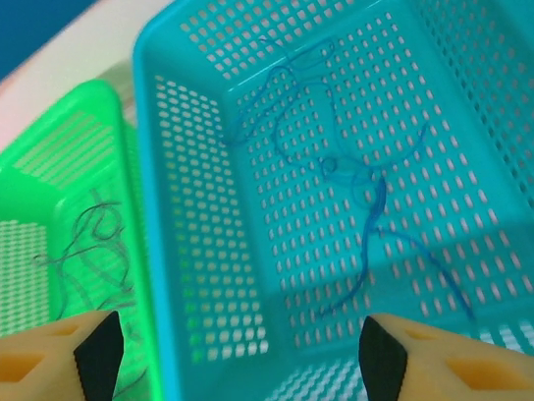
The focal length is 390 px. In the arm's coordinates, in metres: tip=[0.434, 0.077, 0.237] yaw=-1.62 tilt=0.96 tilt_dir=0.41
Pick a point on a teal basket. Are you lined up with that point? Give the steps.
Teal basket: pixel (343, 113)
Spot straight below the gripper: (406, 335)
Error right in the picture: about -0.027 m
Error up in the picture: about 0.183 m
Picture right, in the arm's axes = (cos(yaw), sin(yaw)) = (cos(-1.62), sin(-1.62)) = (-0.049, -0.999)
Picture up, in the arm's axes = (-sin(yaw), cos(yaw)) = (0.999, -0.049)
Move = error right * picture right + error up * picture up = -0.027 * (-0.049, -0.999) + 0.183 * (0.999, -0.049) = (0.184, 0.018) m
New position = tip + move = (0.434, 0.077) + (0.184, 0.018) = (0.618, 0.095) m
Length of the move = sqrt(0.184^2 + 0.018^2) = 0.185 m
Lined up (within 0.02 m)? 0.185 >= 0.02, so no
